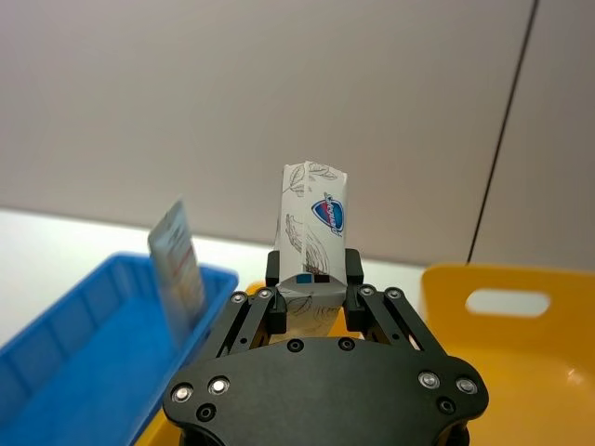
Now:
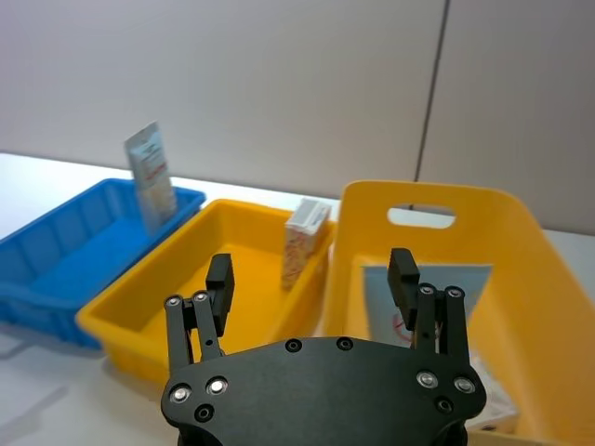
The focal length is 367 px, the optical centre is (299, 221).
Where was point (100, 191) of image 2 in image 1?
[108, 273]
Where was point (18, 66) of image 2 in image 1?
[5, 117]
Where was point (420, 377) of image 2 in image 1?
on the gripper
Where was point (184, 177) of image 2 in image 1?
[200, 237]
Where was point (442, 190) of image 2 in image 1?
[538, 275]
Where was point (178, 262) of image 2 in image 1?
hidden
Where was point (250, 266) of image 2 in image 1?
hidden
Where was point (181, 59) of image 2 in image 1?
[200, 110]
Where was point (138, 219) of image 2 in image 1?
[154, 300]
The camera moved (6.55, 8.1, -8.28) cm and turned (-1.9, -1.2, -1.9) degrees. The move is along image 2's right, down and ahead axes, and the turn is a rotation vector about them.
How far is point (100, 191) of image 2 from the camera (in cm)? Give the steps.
Same point in image 1: (108, 273)
Lens distortion: small
Corrected for the turn = (108, 273) rotated by (1.9, 1.2, 1.9) degrees = (117, 254)
Parallax in y = 254 - 191 = 63 px
Pixels from centre = 254 - 221 = 33 px
Depth = (focal length * move down - pixels from centre * move ahead) / parallax = (367 * 8.1 - 33 * (-8.28)) / 63 = (2972.7 - (-273.24)) / 63 = 3245.94 / 63 = 51.5 cm
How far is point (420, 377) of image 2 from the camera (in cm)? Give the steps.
Same point in image 1: it moves with the camera, so can't triangulate
Estimated depth: about 10.6 cm
